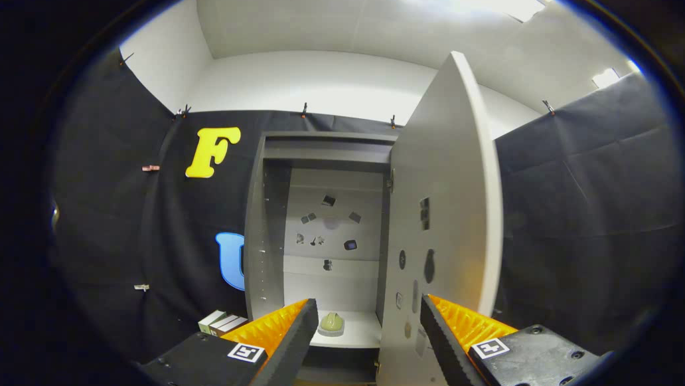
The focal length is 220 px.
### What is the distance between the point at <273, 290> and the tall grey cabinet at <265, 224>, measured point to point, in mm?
They're about 256 mm apart.

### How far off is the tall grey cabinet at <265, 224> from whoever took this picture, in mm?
Its depth is about 599 mm.

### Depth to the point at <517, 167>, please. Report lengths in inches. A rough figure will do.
The camera is 37 in from the point at <517, 167>.

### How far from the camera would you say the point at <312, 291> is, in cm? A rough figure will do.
Estimated at 73 cm.

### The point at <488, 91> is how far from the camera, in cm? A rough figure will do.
It's about 161 cm away.

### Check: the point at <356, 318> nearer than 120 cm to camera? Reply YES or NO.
YES.

